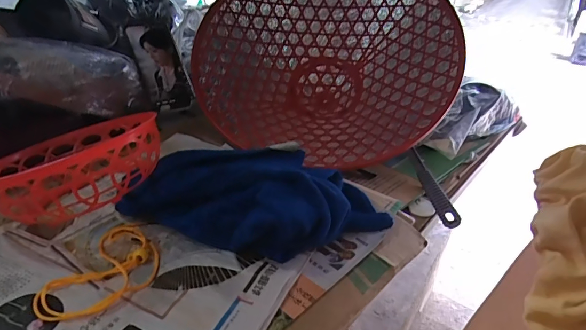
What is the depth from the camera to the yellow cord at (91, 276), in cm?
33.4
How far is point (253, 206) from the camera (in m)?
0.376
